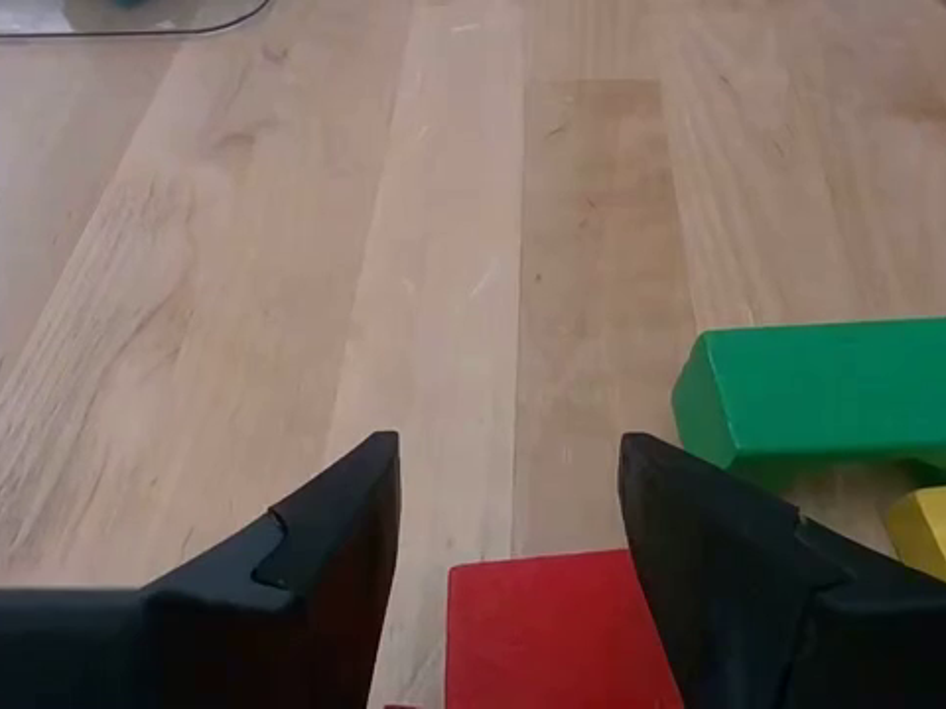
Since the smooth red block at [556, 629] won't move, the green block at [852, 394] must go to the left in the image to meet it.
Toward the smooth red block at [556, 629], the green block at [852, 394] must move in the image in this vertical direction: down.
